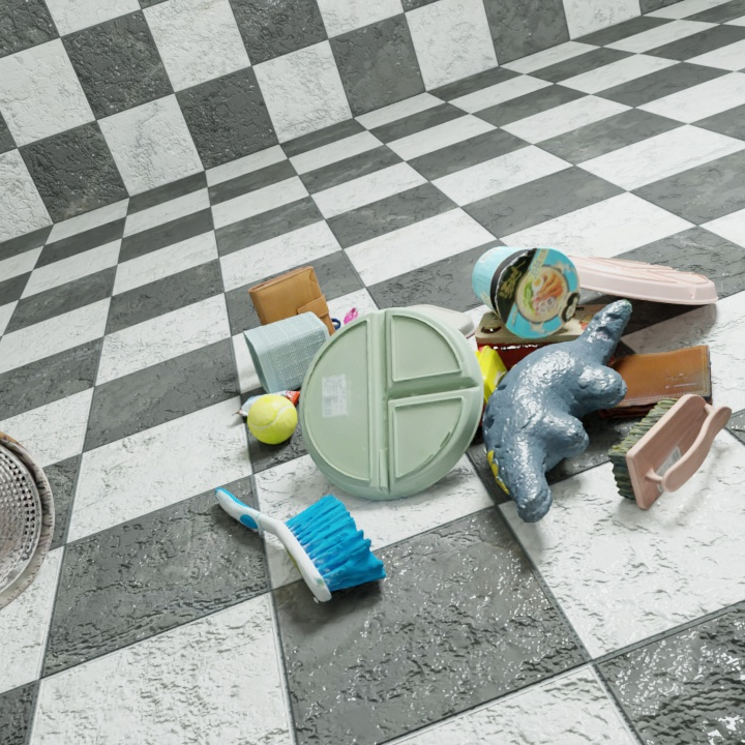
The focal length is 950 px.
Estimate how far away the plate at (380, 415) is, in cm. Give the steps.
Edges: (391, 308), (391, 500)
Physical span ≈ 22.0 cm
Apparent span = 500 − 308 = 192 px
Depth = focal length × physical span / apparent span = 950 × 22.0 / 192 = 108.9 cm
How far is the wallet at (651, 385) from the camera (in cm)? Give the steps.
Edges: (602, 412), (711, 397)
Physical span ≈ 12.5 cm
Apparent span = √((711 − 602)² + (412 − 397)²) = 110 px
Depth = focal length × physical span / apparent span = 950 × 12.5 / 110 = 108.0 cm
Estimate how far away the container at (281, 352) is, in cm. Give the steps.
Edges: (252, 362), (329, 335)
Physical span ≈ 12.1 cm
Apparent span = √((329 − 252)² + (362 − 335)²) = 82 px
Depth = focal length × physical span / apparent span = 950 × 12.1 / 82 = 140.2 cm
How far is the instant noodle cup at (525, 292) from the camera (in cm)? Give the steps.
Edges: (473, 289), (579, 289)
Physical span ≈ 13.2 cm
Apparent span = 579 − 473 = 106 px
Depth = focal length × physical span / apparent span = 950 × 13.2 / 106 = 118.3 cm
